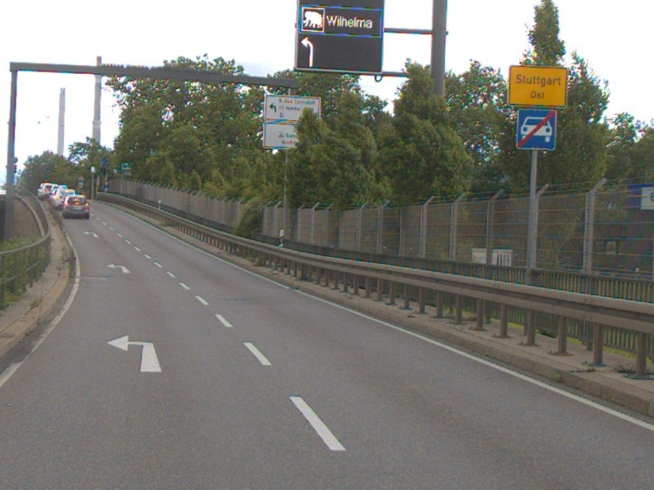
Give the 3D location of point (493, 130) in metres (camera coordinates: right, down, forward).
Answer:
(2.93, -1.93, 22.64)

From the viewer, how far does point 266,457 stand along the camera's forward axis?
29.6ft

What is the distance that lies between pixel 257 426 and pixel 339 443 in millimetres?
1004

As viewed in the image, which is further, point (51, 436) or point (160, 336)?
point (160, 336)

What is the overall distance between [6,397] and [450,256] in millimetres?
15546

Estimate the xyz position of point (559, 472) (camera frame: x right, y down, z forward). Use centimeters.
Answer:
(161, 152, 896)

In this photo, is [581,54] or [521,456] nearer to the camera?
[521,456]

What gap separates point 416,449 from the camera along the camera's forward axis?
975cm

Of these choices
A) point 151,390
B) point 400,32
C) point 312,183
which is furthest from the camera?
point 312,183

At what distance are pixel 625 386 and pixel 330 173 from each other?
2492cm

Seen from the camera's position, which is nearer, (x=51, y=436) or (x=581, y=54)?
(x=51, y=436)

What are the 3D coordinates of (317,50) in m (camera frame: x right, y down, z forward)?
(-0.26, -5.02, 33.98)

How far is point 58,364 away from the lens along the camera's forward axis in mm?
15092

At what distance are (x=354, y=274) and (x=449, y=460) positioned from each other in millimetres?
25507

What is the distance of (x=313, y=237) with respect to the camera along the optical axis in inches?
1694

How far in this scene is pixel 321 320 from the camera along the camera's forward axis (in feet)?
77.2

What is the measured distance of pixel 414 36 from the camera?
34214 millimetres

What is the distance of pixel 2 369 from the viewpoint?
14192 mm

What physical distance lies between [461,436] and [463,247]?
15.2 m

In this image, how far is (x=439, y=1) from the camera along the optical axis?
3474 centimetres

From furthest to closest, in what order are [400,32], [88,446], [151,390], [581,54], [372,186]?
[372,186] > [400,32] > [581,54] > [151,390] > [88,446]

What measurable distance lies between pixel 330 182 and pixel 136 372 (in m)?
23.7

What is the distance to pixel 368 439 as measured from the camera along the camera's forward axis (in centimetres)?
1008
